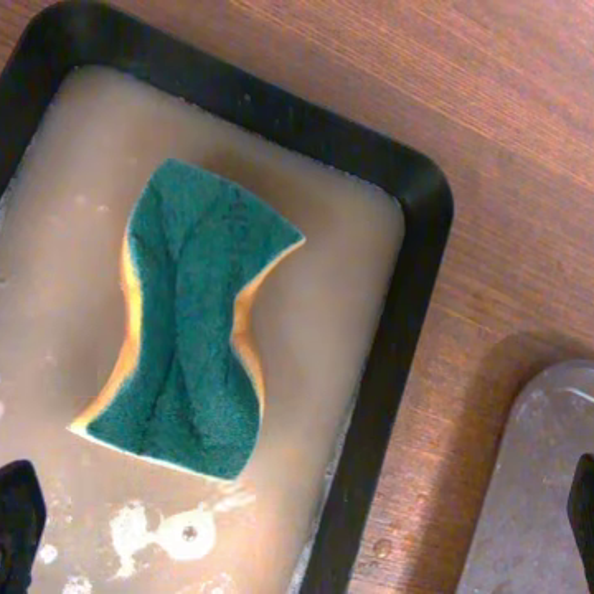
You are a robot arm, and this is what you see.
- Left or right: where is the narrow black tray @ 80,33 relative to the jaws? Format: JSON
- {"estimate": "left"}
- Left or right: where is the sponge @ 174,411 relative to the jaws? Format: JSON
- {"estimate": "left"}
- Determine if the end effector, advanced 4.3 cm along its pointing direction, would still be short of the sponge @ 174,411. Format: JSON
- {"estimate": true}
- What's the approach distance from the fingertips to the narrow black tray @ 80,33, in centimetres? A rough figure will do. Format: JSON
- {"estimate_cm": 17}
